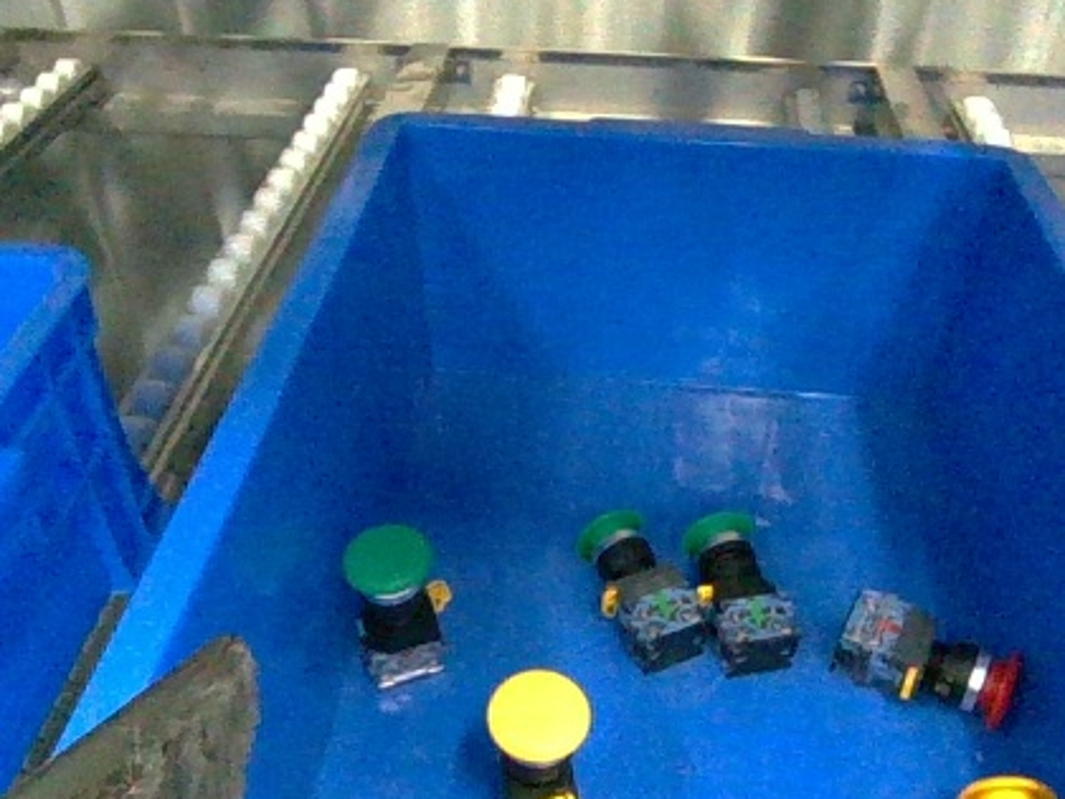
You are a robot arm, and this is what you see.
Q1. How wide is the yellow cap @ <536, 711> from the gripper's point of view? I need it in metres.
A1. roughly 0.039 metres

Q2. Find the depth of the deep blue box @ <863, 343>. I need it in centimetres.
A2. It's roughly 63.9 centimetres from the lens.

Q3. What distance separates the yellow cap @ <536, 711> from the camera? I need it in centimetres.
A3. The camera is 39.2 centimetres from the yellow cap @ <536, 711>.

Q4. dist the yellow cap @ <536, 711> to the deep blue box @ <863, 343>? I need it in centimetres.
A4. Somewhere around 36.0 centimetres.

